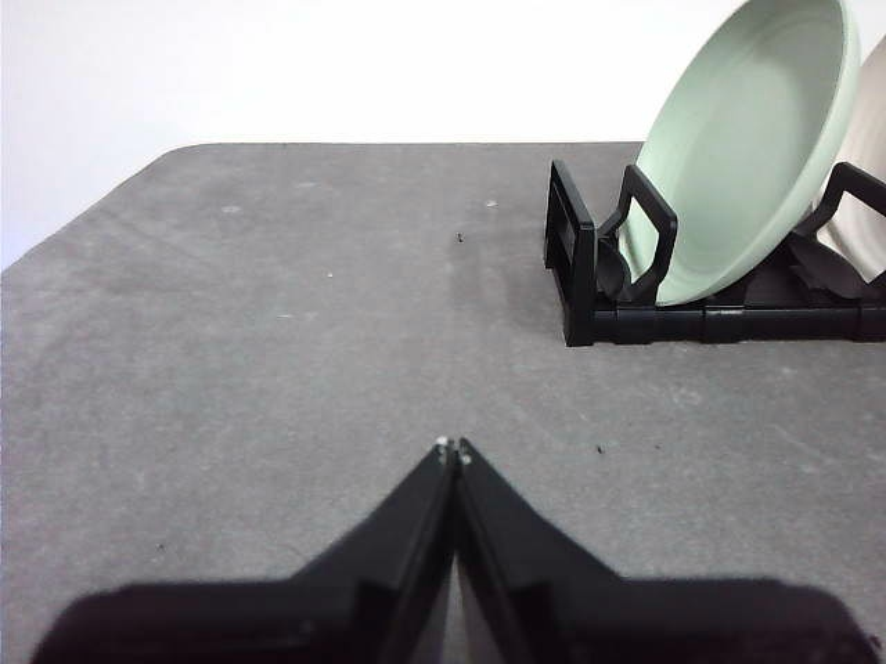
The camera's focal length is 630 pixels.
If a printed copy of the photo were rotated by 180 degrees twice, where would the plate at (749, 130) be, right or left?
right

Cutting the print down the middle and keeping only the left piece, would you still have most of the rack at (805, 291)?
no

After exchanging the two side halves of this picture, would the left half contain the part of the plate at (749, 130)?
yes

